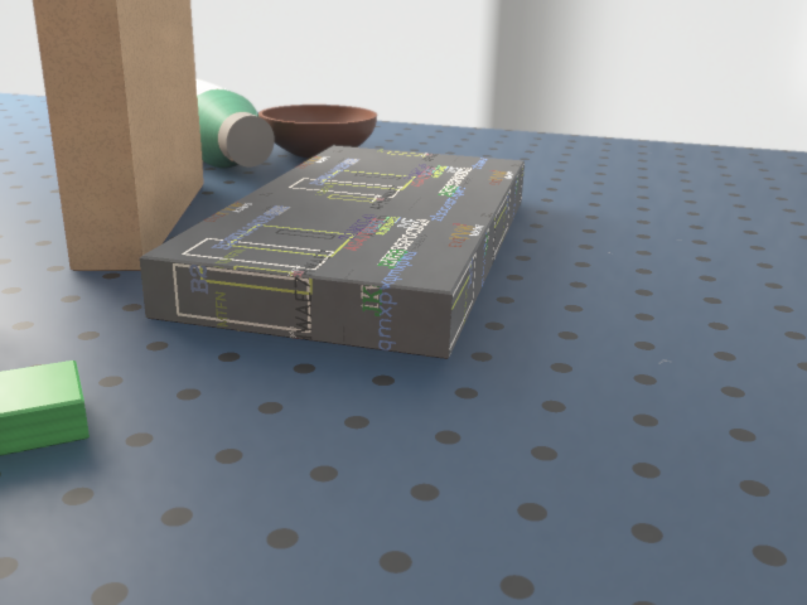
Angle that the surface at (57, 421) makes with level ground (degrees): 90
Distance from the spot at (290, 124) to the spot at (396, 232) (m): 0.230
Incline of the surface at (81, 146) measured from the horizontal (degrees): 90
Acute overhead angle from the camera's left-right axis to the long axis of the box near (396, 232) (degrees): 76
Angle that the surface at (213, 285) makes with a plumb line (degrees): 0
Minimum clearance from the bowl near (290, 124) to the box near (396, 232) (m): 0.054
